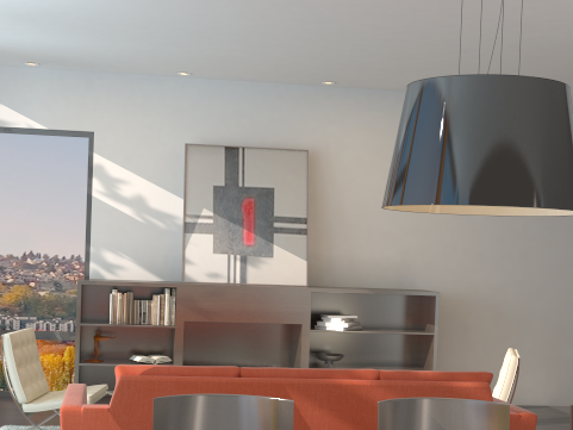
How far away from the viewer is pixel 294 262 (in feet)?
33.3

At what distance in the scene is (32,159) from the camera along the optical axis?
10183mm

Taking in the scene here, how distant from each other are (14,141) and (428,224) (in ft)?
13.6

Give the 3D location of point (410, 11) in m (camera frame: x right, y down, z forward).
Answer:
(0.84, -1.38, 7.30)

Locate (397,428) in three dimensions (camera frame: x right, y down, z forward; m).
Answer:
(0.39, 0.75, 3.66)

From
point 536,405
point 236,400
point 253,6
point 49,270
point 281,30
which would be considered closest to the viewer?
point 236,400

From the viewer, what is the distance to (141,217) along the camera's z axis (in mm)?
10255

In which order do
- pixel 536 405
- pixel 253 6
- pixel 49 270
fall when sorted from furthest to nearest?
1. pixel 536 405
2. pixel 49 270
3. pixel 253 6

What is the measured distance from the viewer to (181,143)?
10341 mm

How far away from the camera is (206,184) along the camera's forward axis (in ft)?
33.4

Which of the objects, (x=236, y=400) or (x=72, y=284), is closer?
(x=236, y=400)

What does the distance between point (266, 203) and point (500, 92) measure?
749 cm

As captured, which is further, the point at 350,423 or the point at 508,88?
the point at 350,423

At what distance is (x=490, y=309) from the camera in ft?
35.4

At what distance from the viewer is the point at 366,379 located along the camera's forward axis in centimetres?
568

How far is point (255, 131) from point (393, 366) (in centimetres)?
268

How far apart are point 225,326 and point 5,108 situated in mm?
2955

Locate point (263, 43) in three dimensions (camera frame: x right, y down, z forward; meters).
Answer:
(-0.18, -1.37, 8.57)

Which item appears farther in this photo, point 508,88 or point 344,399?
point 344,399

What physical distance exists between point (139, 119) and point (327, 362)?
2.96m

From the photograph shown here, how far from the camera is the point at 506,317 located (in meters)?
10.8

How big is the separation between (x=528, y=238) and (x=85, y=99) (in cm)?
467

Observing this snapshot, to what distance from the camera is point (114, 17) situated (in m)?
7.81
